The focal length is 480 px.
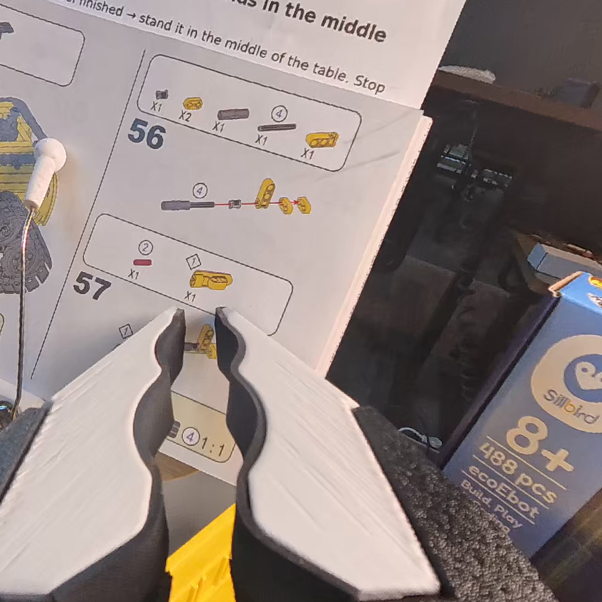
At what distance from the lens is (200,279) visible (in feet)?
0.506

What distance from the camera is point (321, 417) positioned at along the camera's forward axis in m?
0.093

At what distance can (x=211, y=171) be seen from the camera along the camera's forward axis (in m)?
0.157

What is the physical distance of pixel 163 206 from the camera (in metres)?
0.156

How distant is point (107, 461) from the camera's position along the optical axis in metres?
0.074

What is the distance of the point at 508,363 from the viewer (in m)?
0.268
